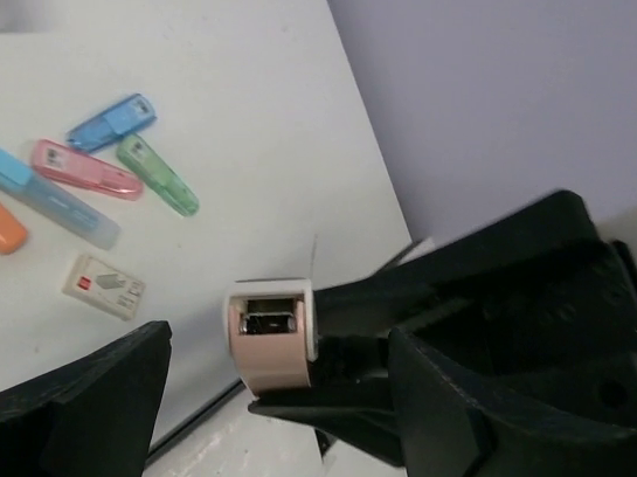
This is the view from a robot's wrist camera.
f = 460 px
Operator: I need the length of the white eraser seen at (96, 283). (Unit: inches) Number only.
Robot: 2.1
